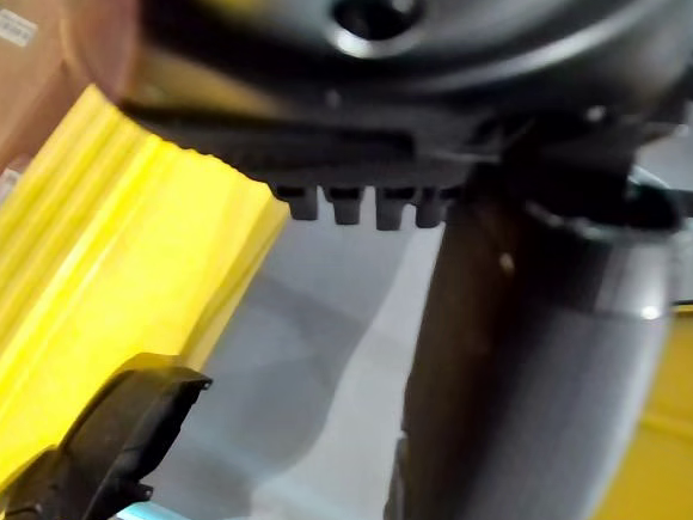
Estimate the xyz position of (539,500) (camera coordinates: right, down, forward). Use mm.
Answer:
(30, 38, 53)

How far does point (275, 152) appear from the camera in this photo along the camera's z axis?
0.191 feet

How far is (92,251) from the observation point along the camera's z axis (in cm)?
19.3

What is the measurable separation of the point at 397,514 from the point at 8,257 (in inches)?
8.83

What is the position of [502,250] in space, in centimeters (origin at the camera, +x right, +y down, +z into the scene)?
(2.2, -0.1, 5.1)

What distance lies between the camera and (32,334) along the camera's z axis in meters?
0.179

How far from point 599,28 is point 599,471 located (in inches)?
2.34

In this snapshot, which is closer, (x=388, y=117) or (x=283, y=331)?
(x=388, y=117)

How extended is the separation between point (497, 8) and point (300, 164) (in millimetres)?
34

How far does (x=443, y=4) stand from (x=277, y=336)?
2.427 feet

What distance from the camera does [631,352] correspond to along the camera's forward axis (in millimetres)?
46

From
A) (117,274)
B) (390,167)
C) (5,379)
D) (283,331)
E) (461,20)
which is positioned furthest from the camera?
(283,331)

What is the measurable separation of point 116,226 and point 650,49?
22.3cm

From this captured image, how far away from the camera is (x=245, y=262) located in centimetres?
59.4

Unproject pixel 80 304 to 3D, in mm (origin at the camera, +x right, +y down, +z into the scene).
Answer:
(-144, 24, 194)

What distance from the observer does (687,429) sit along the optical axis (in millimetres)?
268

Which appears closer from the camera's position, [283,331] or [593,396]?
[593,396]

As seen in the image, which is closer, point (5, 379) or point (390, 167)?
point (390, 167)

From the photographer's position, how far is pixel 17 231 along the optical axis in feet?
0.624

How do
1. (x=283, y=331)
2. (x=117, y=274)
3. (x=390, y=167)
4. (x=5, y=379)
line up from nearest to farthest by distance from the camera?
(x=390, y=167)
(x=5, y=379)
(x=117, y=274)
(x=283, y=331)

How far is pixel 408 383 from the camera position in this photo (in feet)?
0.252

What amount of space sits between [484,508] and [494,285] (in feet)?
0.122

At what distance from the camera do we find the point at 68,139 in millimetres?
200
